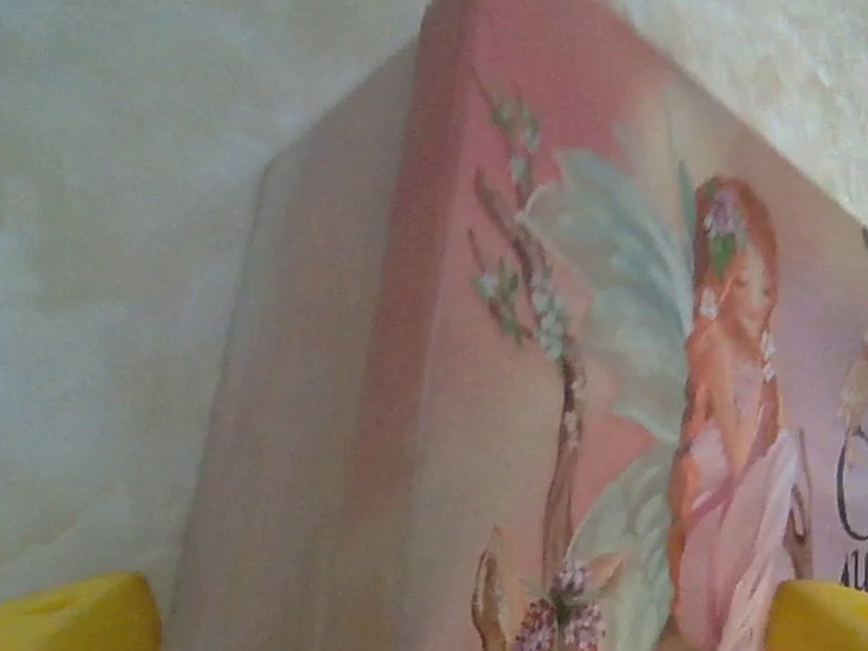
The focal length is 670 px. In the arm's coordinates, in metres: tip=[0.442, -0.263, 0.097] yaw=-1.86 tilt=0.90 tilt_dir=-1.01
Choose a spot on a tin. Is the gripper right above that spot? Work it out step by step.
Tin: at (435, 464)
Where the gripper would land: (461, 612)
Offset right in the picture ~ -0.012 m
Offset up in the picture ~ 0.019 m
Picture right, in the arm's axes = (cos(yaw), sin(yaw)) = (cos(-1.86), sin(-1.86)) = (-0.285, -0.958)
Picture up, in the arm's axes = (-sin(yaw), cos(yaw)) = (0.958, -0.285)
Move = offset right * picture right + offset up * picture up = -0.012 * (-0.285, -0.958) + 0.019 * (0.958, -0.285) = (0.022, 0.006) m
Target = tip + move = (0.442, -0.263) + (0.022, 0.006) = (0.464, -0.257) m
Distance to move = sqrt(0.022**2 + 0.006**2) = 0.023 m
Lined up (within 0.02 m)? 0.023 >= 0.02, so no
